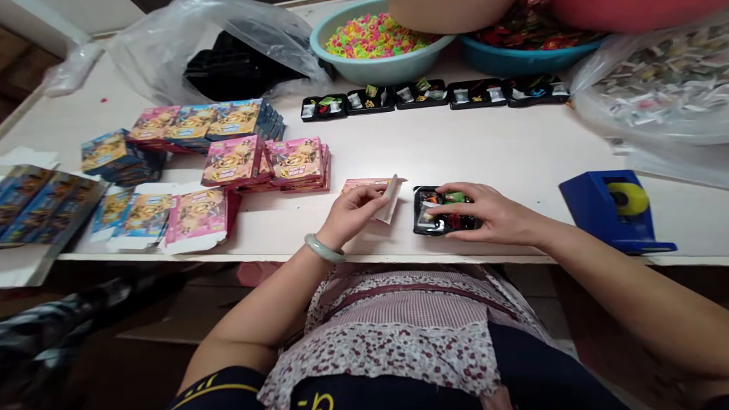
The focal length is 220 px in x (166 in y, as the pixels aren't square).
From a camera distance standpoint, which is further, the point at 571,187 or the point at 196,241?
the point at 196,241

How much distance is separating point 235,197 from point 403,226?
35.3cm

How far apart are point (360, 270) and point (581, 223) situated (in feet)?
1.234

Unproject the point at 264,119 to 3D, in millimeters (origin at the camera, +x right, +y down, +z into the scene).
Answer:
(-213, -244, 456)

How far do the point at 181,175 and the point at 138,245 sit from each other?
21.1 centimetres

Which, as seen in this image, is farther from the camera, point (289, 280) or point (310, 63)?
point (310, 63)

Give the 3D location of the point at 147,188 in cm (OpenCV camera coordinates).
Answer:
(-48.4, -5.1, 50.2)

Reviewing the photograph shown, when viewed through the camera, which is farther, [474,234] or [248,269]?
[248,269]

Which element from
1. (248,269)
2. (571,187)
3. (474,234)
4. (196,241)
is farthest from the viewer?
(248,269)

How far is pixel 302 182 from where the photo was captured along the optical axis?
0.427 metres

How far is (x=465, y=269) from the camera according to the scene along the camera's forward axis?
1.330 ft

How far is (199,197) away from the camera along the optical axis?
0.449 m

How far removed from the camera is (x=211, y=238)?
41.7cm

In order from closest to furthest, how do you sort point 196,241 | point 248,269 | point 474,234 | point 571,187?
1. point 474,234
2. point 571,187
3. point 196,241
4. point 248,269

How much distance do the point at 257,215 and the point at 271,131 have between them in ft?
0.816

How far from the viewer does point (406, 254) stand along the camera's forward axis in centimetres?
38.3

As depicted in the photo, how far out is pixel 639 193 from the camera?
0.282m

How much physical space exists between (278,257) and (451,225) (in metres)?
0.304

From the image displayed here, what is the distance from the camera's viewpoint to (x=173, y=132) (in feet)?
1.469

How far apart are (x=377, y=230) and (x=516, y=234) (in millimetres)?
213

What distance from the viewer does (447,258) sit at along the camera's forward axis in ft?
1.171

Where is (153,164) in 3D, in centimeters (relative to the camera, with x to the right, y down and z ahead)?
(-51.5, -13.2, 54.0)

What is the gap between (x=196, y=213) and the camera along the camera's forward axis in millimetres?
440
